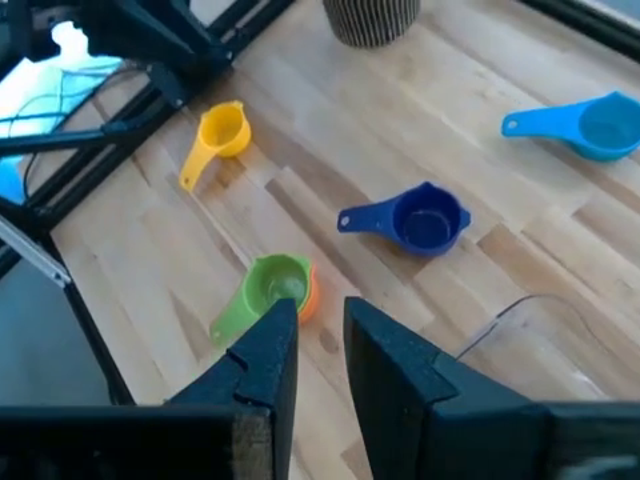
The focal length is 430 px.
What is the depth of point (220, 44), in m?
0.682
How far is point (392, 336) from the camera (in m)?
0.081
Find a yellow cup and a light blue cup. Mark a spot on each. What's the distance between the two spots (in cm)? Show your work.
Yellow cup: at (223, 139), depth ≈ 63.5 cm
Light blue cup: at (608, 124), depth ≈ 45.5 cm
Offset in the image plane ≈ 43.4 cm
Depth offset = 63.5 − 45.5 = 18.0 cm
Straight-line distance = √(offset in the image plane² + depth offset²) = √(43.4² + 18.0²) = 47.0 cm
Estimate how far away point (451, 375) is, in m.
0.066
